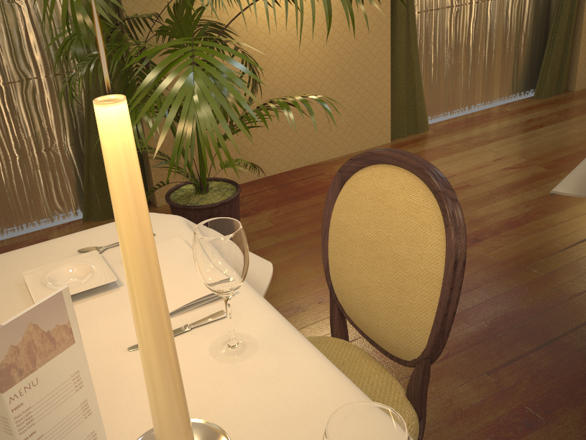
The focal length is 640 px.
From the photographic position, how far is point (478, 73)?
472 centimetres

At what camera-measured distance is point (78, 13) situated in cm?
202

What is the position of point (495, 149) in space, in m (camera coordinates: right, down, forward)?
(1.26, -0.44, 4.01)

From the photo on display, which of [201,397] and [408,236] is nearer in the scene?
[201,397]

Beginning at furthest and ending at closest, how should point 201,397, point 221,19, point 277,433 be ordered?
point 221,19, point 201,397, point 277,433

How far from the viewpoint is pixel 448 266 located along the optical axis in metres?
1.19

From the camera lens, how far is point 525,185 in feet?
11.4

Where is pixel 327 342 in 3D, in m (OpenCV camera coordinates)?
(0.08, 0.30, 1.54)

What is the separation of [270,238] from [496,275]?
3.49ft

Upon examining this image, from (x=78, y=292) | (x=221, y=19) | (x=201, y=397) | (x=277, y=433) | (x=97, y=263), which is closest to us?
(x=277, y=433)

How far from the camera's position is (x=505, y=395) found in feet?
6.62

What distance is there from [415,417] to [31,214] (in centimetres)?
267

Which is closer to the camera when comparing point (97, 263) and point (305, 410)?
point (305, 410)

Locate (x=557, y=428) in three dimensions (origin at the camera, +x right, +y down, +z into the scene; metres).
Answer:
(0.78, 0.61, 1.88)

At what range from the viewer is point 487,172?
12.1 ft

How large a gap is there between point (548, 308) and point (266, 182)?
1847 millimetres

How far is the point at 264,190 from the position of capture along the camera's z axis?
3674 millimetres

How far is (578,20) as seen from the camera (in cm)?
489

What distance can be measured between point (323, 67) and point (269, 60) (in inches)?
14.6

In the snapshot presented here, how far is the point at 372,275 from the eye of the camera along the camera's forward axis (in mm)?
1387

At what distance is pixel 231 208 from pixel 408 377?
1159 mm

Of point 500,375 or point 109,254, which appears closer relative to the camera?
point 109,254

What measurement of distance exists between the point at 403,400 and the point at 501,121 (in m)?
3.57
